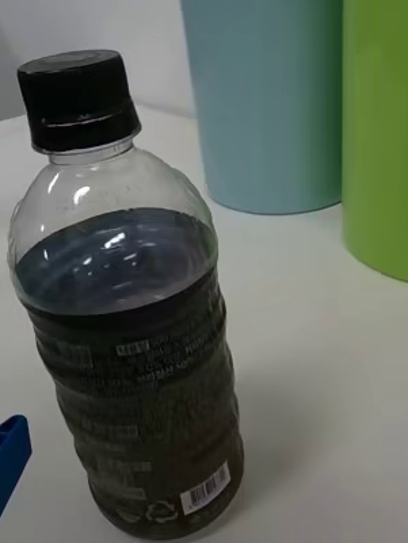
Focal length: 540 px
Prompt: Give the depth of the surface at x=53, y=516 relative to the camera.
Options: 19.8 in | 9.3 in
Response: 9.3 in

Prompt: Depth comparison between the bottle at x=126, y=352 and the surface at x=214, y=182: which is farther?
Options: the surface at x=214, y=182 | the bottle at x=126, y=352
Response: the surface at x=214, y=182

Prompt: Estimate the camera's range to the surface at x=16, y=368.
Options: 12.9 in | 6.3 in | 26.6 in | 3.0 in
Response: 12.9 in

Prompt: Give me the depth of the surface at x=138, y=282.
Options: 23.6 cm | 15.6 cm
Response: 15.6 cm

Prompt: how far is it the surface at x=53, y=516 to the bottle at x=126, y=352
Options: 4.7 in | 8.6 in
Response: 4.7 in

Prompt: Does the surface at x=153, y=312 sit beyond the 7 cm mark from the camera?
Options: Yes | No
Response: Yes

